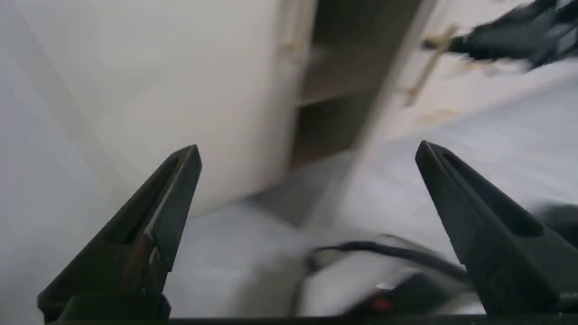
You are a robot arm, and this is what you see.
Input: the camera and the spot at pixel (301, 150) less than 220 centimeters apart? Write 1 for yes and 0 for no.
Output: 1
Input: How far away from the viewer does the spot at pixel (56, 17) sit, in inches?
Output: 14.4 inches
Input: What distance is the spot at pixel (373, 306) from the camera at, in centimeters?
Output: 60.0 centimeters
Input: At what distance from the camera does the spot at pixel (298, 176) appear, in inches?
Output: 41.9 inches
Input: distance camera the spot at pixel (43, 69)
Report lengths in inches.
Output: 15.8 inches
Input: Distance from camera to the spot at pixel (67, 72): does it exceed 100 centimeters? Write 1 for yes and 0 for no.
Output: 0
